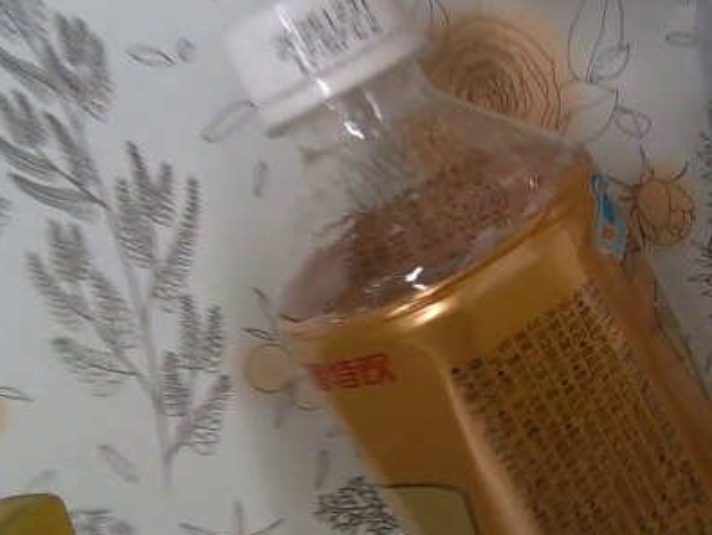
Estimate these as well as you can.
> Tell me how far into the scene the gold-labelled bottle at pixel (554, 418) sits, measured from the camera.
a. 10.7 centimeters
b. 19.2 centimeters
a.
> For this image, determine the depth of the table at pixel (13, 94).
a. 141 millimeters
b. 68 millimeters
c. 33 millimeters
a.
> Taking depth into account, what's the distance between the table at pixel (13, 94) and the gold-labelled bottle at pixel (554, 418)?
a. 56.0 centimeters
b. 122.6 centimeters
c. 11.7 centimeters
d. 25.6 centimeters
c.
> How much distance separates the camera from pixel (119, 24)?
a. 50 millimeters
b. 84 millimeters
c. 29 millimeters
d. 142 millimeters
d.
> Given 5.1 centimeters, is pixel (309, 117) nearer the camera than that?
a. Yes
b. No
b.
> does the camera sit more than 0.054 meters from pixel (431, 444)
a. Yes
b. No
a.
